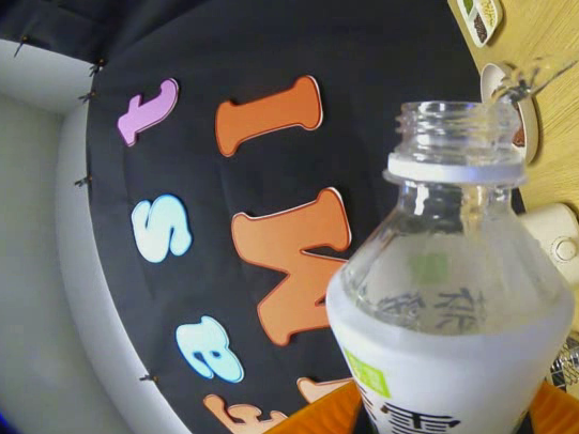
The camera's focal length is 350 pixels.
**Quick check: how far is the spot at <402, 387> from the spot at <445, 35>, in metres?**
roughly 0.89 m

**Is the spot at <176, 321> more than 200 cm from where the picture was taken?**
no

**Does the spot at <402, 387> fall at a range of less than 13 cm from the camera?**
yes

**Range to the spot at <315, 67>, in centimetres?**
Maybe 83 cm.

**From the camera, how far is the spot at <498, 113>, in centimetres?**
Roughly 6 cm.

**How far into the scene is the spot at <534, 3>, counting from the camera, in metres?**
0.28 m, roughly.

